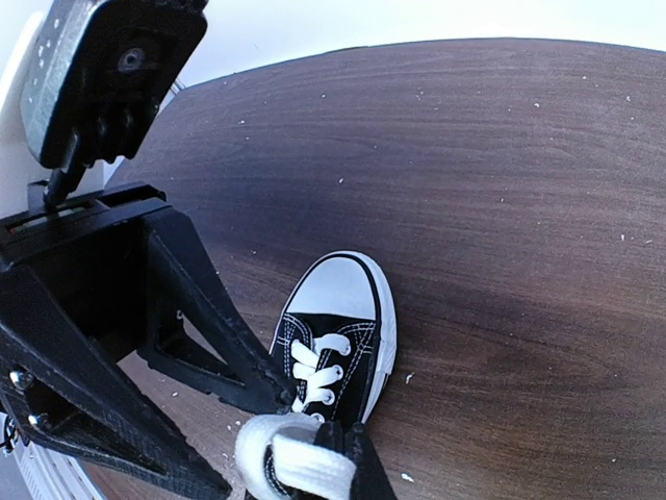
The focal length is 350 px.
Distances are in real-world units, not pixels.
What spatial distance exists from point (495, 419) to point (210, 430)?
22.4 cm

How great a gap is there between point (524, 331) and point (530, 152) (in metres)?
0.168

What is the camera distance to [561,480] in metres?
0.151

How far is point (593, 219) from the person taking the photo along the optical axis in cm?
22.8

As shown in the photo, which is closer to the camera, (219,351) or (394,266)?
(219,351)

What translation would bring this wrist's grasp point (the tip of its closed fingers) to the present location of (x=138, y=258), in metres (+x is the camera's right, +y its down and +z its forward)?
(-0.072, -0.051, 0.019)

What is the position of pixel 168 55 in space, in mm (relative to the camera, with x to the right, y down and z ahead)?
(-42, -48, 72)

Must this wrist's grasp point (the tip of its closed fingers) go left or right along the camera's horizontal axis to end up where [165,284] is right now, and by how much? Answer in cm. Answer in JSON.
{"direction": "left", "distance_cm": 5.9}

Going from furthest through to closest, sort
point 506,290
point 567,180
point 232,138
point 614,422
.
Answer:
point 232,138 → point 567,180 → point 506,290 → point 614,422

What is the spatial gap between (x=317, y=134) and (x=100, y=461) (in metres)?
0.394

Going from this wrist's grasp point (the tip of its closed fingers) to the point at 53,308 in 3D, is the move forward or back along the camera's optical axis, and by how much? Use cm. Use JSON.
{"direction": "back", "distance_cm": 2.6}

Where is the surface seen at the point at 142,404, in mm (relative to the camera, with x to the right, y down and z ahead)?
(-46, 37, 69)

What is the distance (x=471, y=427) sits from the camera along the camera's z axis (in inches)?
7.60

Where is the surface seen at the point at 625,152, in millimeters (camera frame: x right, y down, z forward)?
(264, -87, 241)

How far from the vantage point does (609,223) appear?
0.220 meters

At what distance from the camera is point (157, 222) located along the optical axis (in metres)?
0.109

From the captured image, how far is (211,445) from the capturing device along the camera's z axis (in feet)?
0.822

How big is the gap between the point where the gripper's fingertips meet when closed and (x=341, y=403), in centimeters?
10.6

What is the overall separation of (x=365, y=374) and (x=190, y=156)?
460mm

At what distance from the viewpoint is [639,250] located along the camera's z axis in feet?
0.652

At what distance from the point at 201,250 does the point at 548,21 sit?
0.520 metres

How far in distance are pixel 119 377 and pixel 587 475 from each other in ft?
0.794

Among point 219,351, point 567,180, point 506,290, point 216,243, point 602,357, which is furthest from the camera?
point 216,243

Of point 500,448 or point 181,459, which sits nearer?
point 181,459

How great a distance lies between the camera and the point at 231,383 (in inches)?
4.33

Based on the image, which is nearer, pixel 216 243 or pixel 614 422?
pixel 614 422

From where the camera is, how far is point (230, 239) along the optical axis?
37.3 cm
